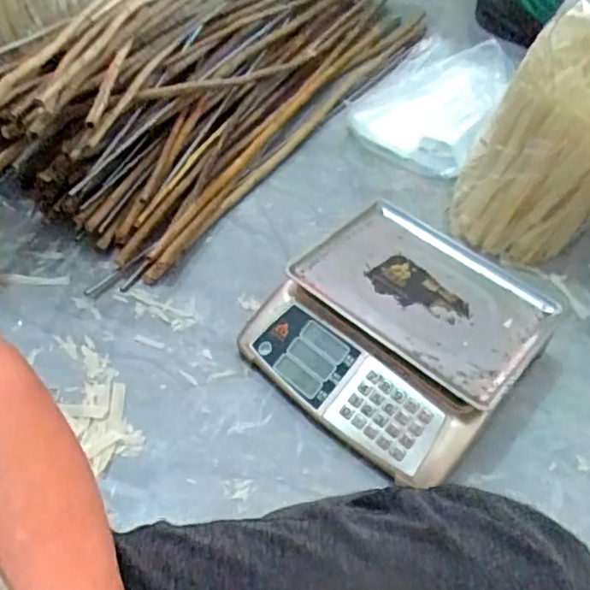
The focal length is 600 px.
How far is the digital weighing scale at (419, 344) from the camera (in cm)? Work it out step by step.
Edge pixels: (292, 262), (490, 415)
Physical size ≈ 36.5 cm
Size in the image = √((490 - 292)² + (415 - 262)²) = 250 px
Depth = focal length × physical size / size in the image = 600 × 36.5 / 250 = 87.6 cm
